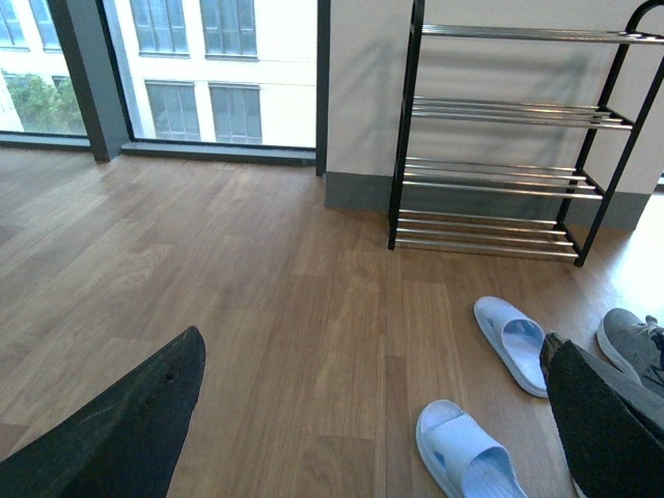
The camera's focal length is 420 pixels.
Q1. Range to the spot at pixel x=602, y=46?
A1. The camera is 37.5 in from the spot at pixel x=602, y=46.

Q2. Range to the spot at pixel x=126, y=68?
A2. The camera is 68.3 in from the spot at pixel x=126, y=68.

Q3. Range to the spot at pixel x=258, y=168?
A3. The camera is 63.2 in from the spot at pixel x=258, y=168.

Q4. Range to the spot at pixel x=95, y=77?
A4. The camera is 63.6 in from the spot at pixel x=95, y=77.

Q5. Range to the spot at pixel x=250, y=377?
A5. The camera is 28.6 in from the spot at pixel x=250, y=377.

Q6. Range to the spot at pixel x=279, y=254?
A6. The camera is 41.8 in from the spot at pixel x=279, y=254.

